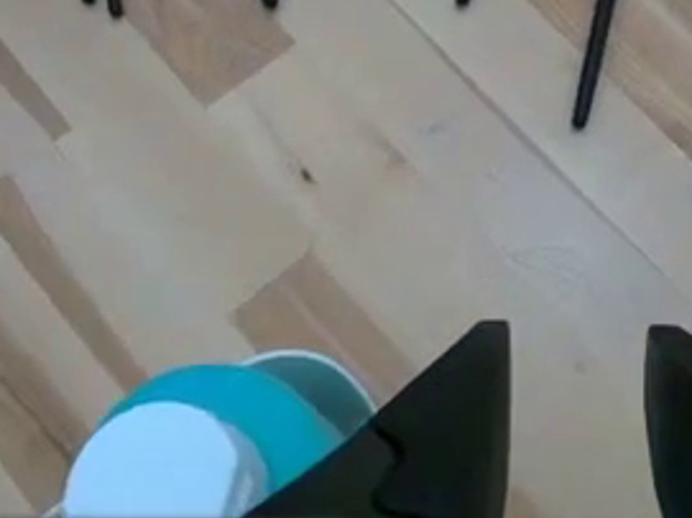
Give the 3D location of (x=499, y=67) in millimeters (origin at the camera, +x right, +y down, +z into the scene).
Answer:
(63, -80, 337)

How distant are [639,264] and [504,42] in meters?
0.110

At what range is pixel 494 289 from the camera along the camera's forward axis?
310 mm

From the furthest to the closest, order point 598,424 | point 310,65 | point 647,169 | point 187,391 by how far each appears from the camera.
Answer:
point 310,65 → point 647,169 → point 598,424 → point 187,391

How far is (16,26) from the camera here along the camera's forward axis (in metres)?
0.364

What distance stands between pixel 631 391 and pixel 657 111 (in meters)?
0.116

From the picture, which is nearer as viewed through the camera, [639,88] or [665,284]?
[665,284]

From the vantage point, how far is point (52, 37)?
1.184ft

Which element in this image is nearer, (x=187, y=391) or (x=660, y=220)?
(x=187, y=391)

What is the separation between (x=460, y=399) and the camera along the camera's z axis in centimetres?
8.1

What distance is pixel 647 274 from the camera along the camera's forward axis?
30.5 centimetres

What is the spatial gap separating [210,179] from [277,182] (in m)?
0.025

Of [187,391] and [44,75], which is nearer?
[187,391]

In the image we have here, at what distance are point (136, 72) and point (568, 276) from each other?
0.627 ft

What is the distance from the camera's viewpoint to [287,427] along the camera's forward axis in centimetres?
16.3

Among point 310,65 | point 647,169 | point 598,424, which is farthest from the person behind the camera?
point 310,65

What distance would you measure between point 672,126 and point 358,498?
298mm

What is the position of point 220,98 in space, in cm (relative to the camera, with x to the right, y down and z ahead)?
(-4.9, -6.5, 34.5)

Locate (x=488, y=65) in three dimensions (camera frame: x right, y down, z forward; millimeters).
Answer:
(59, -81, 338)

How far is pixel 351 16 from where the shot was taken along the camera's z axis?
1.150 ft

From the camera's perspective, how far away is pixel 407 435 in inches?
2.92

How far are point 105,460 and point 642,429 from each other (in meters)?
0.209

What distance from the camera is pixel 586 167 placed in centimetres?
32.0
